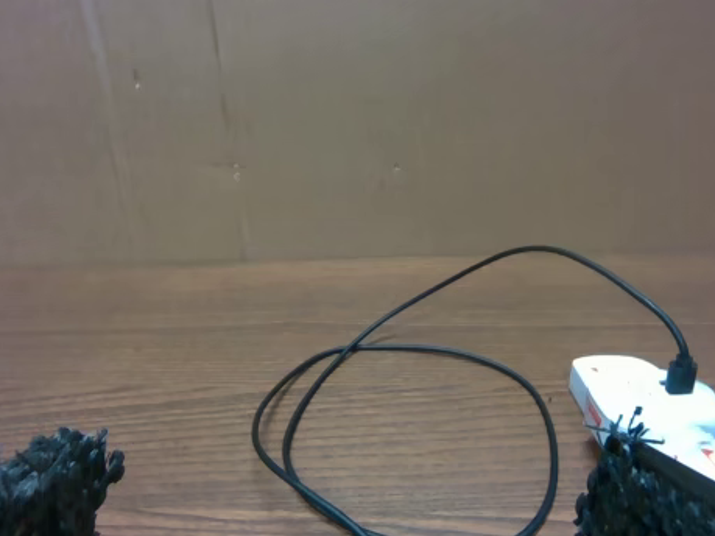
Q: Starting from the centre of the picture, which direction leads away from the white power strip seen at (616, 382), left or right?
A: left
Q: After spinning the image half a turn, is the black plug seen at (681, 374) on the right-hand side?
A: no
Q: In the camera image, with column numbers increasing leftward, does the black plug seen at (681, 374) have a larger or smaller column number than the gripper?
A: smaller
